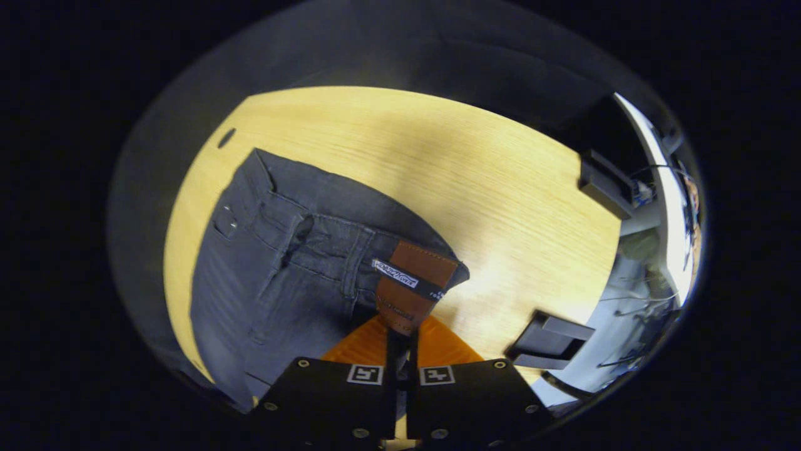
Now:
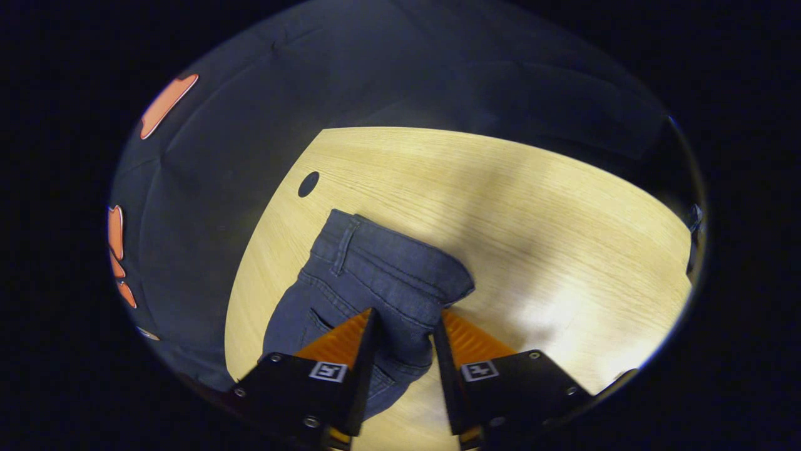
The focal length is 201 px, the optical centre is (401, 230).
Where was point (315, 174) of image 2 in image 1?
[233, 129]
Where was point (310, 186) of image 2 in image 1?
[227, 138]
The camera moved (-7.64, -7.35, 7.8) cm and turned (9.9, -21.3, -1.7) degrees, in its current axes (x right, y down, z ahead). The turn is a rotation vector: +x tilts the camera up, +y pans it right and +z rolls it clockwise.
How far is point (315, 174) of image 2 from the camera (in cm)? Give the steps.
Match in image 1: (233, 129)
Lens distortion: too large to triangulate
Depth by eye ~ 32.6 cm
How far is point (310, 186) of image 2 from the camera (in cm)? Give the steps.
Match in image 1: (227, 138)
Lens distortion: too large to triangulate
Depth by eye ~ 31.8 cm
